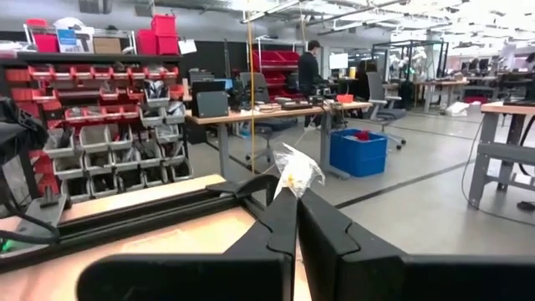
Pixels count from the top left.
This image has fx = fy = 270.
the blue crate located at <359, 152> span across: 602mm
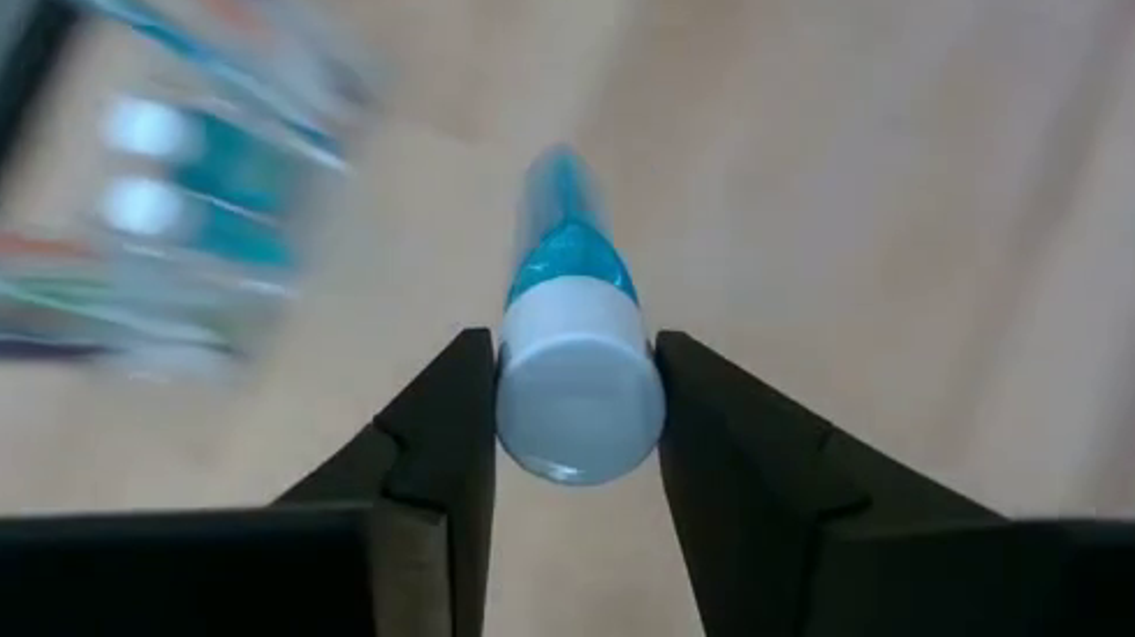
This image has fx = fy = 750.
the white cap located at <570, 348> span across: 20mm
